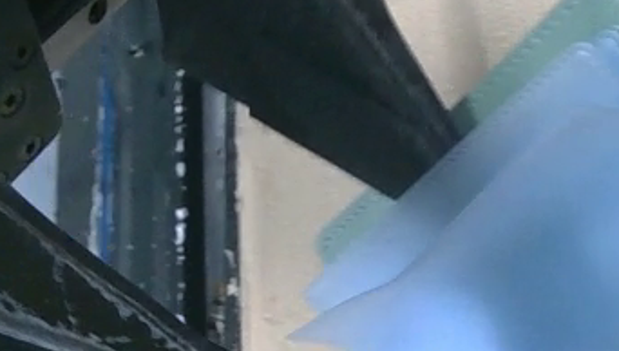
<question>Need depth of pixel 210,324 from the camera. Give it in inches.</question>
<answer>The camera is 11.5 inches from pixel 210,324.</answer>
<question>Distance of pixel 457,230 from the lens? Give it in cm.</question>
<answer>Depth: 15.6 centimeters.</answer>
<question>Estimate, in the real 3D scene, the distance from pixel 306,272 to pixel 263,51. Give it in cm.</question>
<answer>The distance is about 10.6 centimeters.</answer>
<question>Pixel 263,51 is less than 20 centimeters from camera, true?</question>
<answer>Yes.</answer>
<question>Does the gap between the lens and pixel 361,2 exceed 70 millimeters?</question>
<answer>Yes.</answer>
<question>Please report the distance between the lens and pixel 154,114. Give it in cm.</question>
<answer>Estimated at 33.8 centimeters.</answer>
